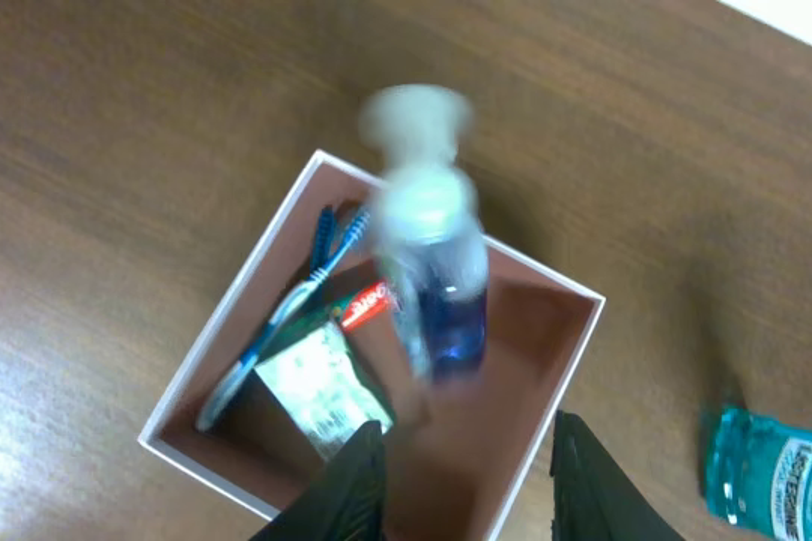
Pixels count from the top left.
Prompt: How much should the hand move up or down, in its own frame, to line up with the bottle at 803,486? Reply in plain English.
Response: The up/down offset of the bottle at 803,486 from the tool axis, in the gripper frame, is 147mm down.

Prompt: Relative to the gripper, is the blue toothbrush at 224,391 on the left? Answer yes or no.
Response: Yes

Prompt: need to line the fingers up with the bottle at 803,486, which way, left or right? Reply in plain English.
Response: In the photo, the bottle at 803,486 is found to the right of the gripper.

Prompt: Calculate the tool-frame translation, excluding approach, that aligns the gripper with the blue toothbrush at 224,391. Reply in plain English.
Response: To center the blue toothbrush at 224,391 on the tool axis, the gripper moves 149mm left and 133mm down.

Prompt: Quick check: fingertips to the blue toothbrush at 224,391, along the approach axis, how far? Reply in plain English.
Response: The gripper's remaining advance to be level with the blue toothbrush at 224,391 is 183mm.

